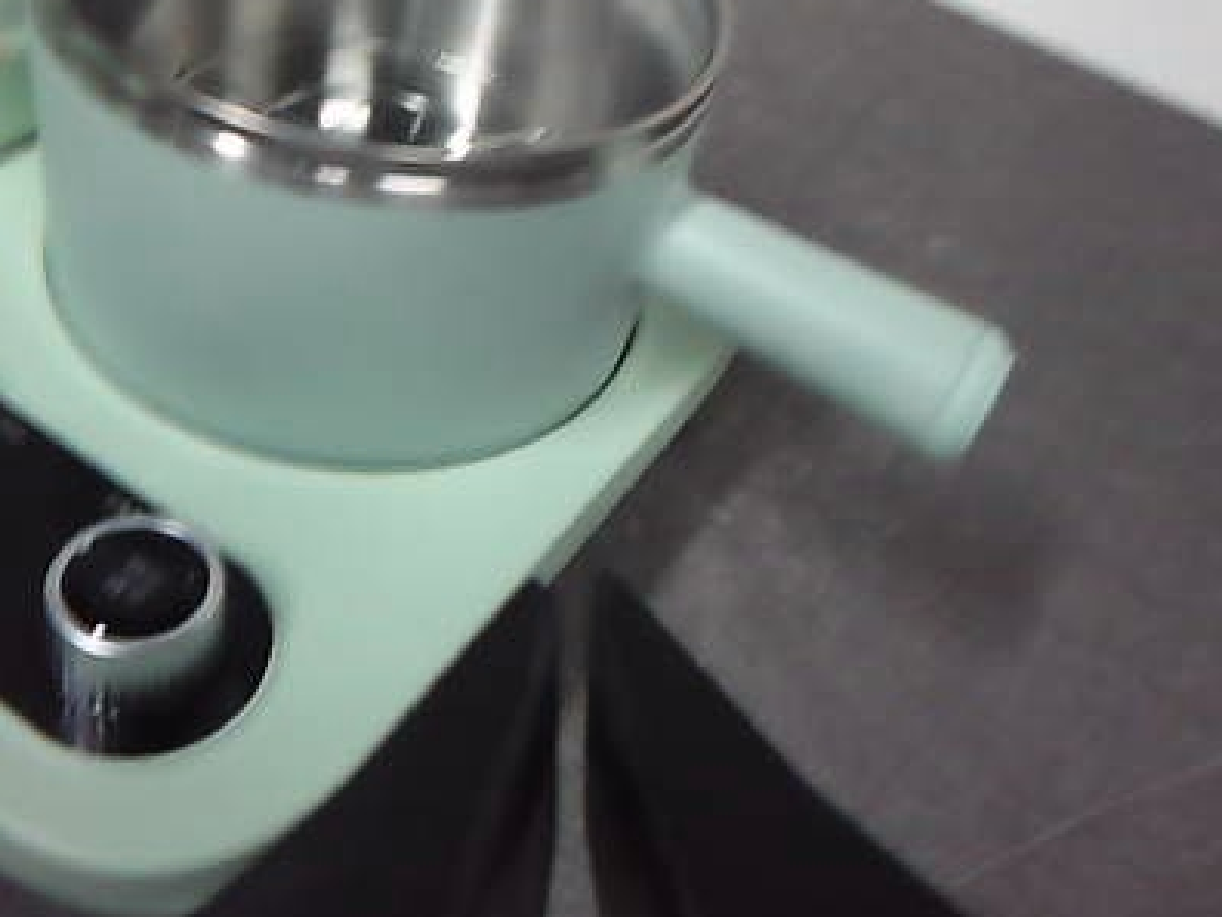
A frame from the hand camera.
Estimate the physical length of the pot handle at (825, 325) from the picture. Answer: 7.9 centimeters
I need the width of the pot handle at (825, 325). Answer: 2.8 centimeters
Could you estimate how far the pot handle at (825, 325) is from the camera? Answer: 29.8 centimeters
